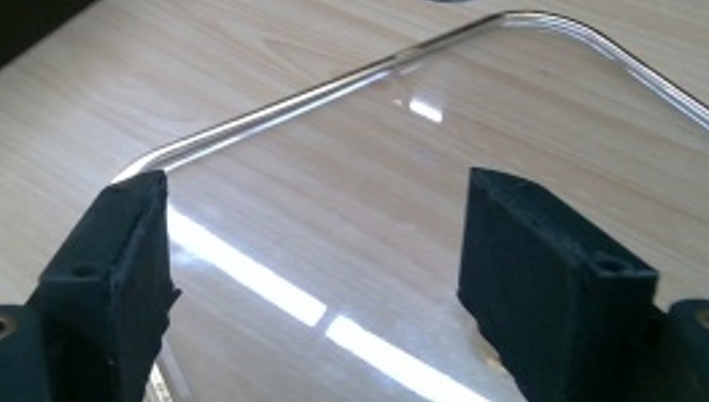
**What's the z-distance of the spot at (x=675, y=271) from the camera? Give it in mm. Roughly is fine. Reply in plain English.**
The camera sees the spot at (x=675, y=271) at a depth of 227 millimetres.

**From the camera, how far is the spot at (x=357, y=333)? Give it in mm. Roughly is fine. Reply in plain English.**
From the lens, the spot at (x=357, y=333) is about 199 millimetres away.

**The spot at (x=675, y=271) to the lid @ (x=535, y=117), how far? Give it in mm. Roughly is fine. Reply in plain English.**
The Euclidean distance from the spot at (x=675, y=271) to the lid @ (x=535, y=117) measures 80 millimetres.

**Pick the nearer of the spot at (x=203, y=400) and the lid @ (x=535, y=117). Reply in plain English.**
Of the spot at (x=203, y=400) and the lid @ (x=535, y=117), the one in front from the camera's view is the spot at (x=203, y=400).

